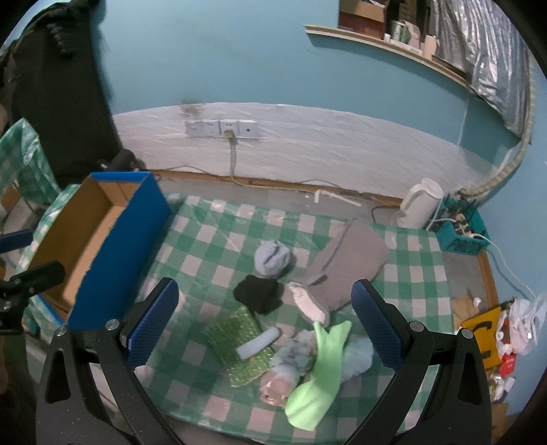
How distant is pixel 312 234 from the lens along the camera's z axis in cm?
39.2

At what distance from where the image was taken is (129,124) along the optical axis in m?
0.879

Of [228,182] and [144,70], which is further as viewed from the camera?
[228,182]

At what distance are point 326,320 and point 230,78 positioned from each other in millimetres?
824

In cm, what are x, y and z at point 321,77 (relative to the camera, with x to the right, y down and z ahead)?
(20.3, -51.1, 60.5)

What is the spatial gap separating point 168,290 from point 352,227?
0.364 meters

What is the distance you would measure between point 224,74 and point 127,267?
73.6cm

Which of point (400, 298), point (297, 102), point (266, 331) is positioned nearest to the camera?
point (266, 331)

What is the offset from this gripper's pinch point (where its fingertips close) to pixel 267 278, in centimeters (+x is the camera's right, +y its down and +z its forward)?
(0.4, 5.6, 21.2)

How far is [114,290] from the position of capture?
26.6 cm

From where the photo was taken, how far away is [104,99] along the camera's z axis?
74.1cm

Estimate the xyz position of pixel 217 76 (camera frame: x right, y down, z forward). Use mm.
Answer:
(-182, -562, 664)

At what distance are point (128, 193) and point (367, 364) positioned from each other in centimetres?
55.4

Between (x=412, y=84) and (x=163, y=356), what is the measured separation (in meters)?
1.025

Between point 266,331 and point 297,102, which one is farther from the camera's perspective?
point 297,102

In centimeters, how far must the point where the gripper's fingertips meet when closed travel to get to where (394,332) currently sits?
8.4

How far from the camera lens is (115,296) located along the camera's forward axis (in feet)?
0.875

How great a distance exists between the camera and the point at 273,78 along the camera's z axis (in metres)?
0.645

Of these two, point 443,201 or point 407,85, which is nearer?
point 407,85

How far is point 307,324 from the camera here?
0.300 metres

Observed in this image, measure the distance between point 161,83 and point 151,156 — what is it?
45.5 centimetres

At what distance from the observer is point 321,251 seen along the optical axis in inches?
14.00

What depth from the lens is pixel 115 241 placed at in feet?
0.876

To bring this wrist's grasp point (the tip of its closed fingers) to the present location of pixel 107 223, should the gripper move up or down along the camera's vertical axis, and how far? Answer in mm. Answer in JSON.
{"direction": "up", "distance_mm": 32}

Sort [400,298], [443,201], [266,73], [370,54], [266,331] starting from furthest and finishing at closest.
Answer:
[443,201] > [266,73] > [370,54] > [400,298] > [266,331]

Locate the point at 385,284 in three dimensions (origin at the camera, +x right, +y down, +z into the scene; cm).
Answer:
(22.1, 11.4, 33.0)

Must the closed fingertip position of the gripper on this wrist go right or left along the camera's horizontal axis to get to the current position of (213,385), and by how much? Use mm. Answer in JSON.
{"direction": "left", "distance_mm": 72}
